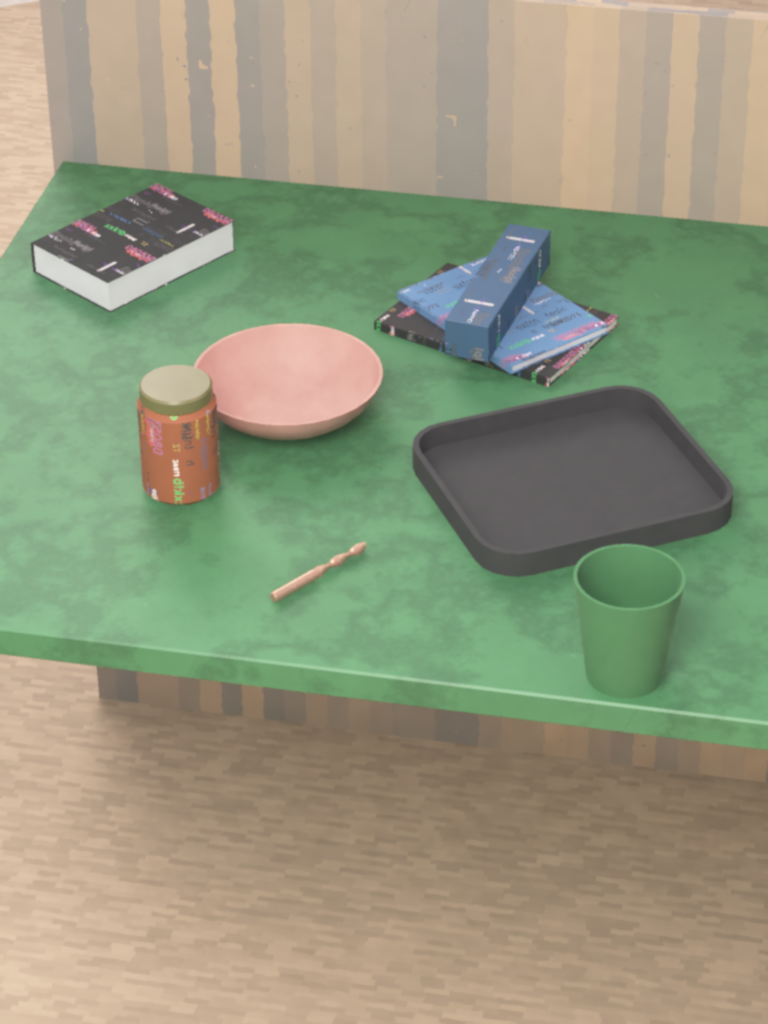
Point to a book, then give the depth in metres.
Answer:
(132, 247), 2.866 metres

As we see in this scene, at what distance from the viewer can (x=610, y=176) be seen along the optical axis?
2969 millimetres

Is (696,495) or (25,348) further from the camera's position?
(25,348)

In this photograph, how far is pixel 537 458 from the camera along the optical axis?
259.9 cm

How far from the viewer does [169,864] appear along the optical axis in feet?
10.766

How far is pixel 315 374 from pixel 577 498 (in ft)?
1.044

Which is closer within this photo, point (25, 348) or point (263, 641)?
point (263, 641)

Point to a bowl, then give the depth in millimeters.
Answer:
(290, 379), 2711 millimeters

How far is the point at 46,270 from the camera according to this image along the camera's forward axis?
288.2 cm

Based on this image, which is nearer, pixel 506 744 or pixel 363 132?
pixel 363 132

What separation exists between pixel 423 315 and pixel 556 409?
221 mm

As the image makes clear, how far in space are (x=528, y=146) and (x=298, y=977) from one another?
0.958m

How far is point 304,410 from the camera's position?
2668mm

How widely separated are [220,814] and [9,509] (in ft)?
2.955

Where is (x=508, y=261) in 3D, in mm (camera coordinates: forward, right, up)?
(2788, 124, 250)

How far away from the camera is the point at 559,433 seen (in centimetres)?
263.4

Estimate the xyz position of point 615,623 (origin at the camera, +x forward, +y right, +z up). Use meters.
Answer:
(2.254, 0.187, -0.090)

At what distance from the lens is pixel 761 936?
10.412 feet

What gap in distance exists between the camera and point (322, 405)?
267.5cm
